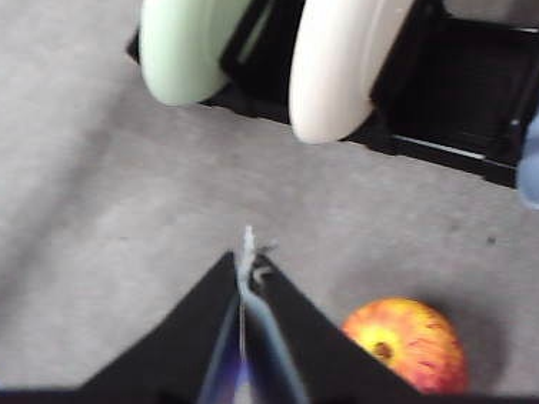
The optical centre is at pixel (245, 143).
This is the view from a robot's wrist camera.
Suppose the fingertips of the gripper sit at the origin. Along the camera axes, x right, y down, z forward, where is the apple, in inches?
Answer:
(3.4, 3.1, 8.7)
